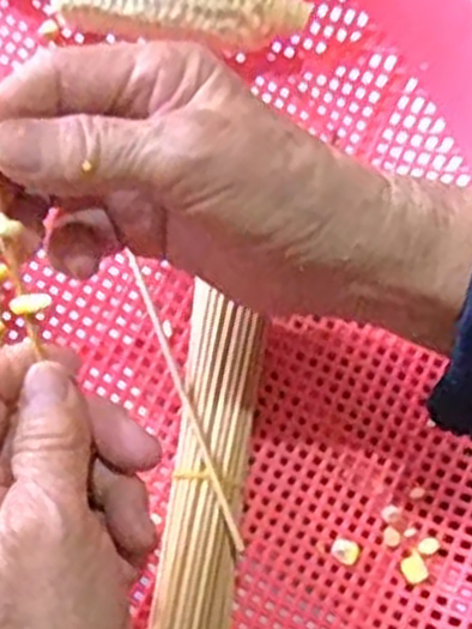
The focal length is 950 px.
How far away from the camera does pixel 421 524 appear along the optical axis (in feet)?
1.232

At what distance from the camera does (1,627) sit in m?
0.241

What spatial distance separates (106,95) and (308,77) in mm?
169

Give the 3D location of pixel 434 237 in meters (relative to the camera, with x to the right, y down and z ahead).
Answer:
(0.059, -0.022, 0.295)

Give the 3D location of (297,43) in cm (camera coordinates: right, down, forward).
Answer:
(2.6, -11.5, 43.6)

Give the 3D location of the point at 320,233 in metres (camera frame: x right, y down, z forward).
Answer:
(0.024, -0.023, 0.282)

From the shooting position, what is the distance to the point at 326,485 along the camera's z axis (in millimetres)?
376

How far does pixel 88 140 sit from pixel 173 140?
0.024 metres

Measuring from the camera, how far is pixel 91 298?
1.276 ft

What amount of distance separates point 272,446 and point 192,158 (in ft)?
0.476

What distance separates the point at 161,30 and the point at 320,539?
0.710 feet

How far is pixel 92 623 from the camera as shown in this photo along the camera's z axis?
0.245 m

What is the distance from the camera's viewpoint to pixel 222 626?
333 mm

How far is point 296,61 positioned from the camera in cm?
43.6

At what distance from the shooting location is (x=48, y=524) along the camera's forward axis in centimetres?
24.8

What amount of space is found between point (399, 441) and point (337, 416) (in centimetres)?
2.7

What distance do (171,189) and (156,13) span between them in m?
0.160

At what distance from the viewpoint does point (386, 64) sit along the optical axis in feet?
1.390
